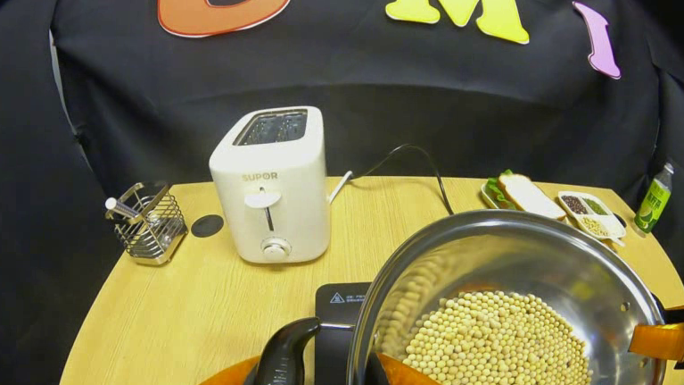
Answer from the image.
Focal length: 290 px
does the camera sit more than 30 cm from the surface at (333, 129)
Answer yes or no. Yes
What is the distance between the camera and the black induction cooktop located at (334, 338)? Roughly 19.8 cm
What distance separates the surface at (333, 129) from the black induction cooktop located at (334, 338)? Roughly 43.8 cm
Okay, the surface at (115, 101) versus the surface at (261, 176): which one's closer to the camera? The surface at (261, 176)
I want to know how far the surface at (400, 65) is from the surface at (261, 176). Roughly 39.4 cm
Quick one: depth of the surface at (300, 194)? Roughly 27.6 cm
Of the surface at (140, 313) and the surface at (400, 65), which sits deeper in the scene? The surface at (400, 65)
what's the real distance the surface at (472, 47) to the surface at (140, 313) Roughly 73.8 cm
